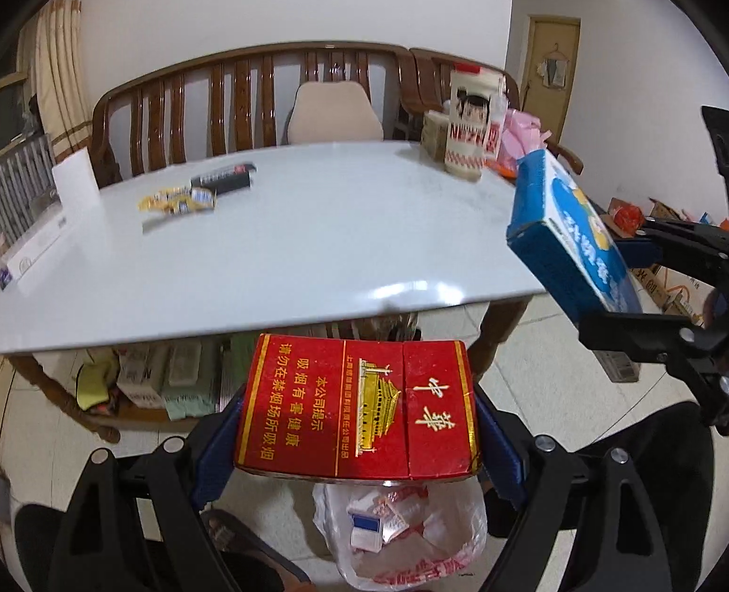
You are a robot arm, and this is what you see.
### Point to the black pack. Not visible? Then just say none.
(225, 177)

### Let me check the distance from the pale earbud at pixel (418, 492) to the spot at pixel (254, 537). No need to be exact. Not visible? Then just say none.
none

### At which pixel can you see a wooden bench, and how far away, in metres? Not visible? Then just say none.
(249, 85), 1.02 m

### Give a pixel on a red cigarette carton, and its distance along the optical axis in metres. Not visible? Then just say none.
(357, 405), 0.10 m

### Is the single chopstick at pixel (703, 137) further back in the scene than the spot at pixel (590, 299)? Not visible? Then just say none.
none

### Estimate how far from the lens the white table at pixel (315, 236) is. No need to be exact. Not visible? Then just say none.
~0.29 m

